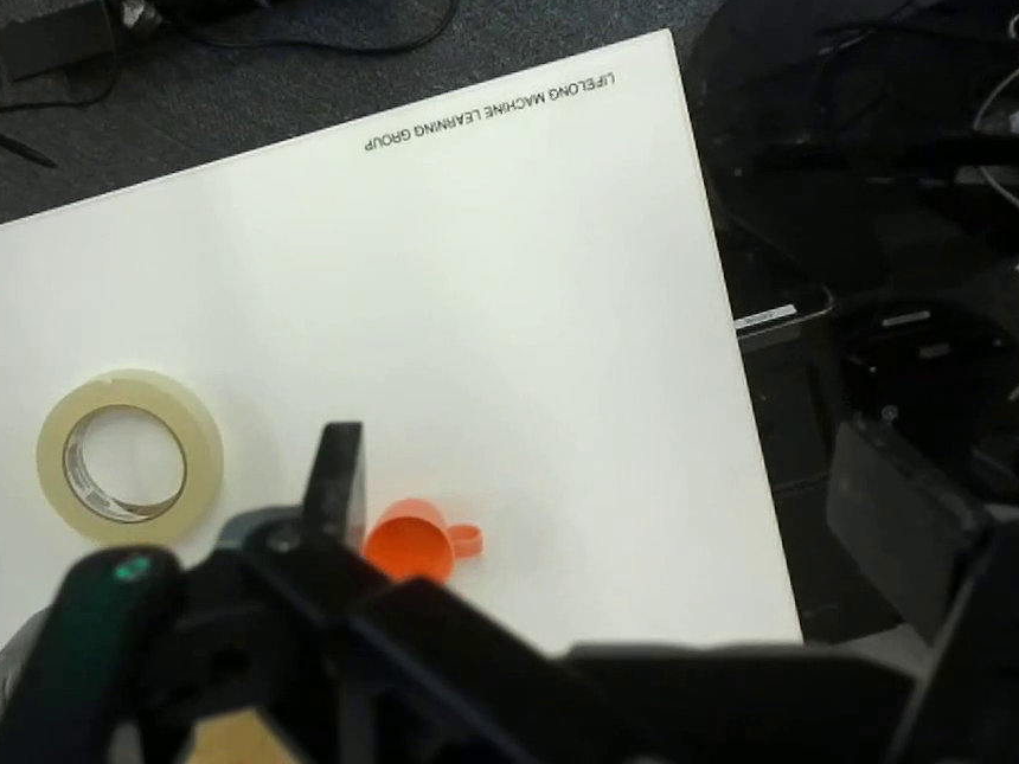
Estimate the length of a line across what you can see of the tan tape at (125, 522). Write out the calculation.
Real span ~ 12.0 cm
Edges: (37, 457), (222, 457)
Span in the image = 222 - 37 = 185 px
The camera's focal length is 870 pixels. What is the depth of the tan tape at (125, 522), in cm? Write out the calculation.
Depth = focal length * real span / span in the image = 870 * 12.0 / 185 = 56.4 cm
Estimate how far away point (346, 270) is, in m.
0.563
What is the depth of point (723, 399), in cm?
58.2
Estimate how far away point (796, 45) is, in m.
1.239
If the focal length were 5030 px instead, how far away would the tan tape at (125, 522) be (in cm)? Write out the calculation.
Depth = focal length * real span / span in the image = 5030 * 12.0 / 185 = 326.3 cm
